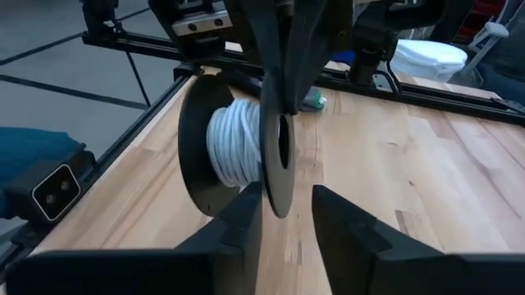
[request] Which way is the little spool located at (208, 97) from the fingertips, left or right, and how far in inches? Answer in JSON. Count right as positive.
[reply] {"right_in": -1.5}
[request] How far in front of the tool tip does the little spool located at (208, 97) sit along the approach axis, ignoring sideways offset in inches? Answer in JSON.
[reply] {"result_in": 1.3}
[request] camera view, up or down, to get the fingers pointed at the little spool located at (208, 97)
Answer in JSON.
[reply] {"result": "up"}
